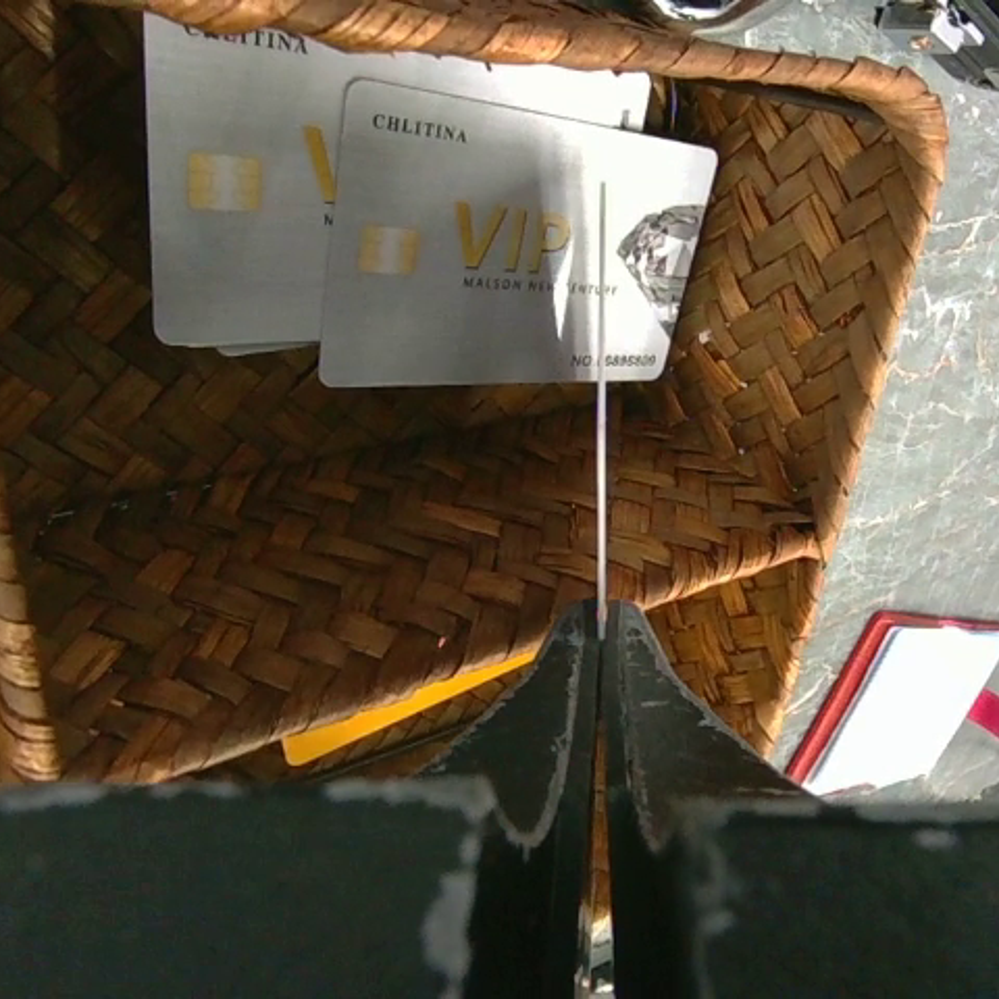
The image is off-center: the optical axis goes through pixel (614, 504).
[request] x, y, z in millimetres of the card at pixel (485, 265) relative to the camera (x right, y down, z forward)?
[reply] (-25, -46, 175)
